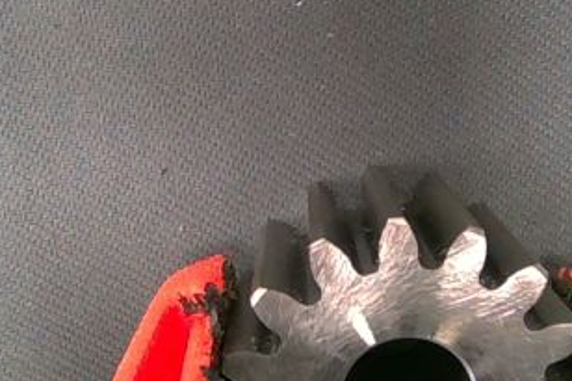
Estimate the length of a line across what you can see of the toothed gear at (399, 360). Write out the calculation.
Actual size: about 3.6 cm
Edges: (225, 360), (561, 360)
Apparent size = 561 - 225 = 336 px
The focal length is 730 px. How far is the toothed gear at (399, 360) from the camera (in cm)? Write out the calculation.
Distance = focal length * actual size / apparent size = 730 * 3.6 / 336 = 7.8 cm
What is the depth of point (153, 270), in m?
0.100
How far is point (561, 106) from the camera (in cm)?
10.0
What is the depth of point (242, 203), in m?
0.099
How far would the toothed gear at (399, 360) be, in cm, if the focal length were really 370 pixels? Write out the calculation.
Distance = focal length * actual size / apparent size = 370 * 3.6 / 336 = 4.0 cm
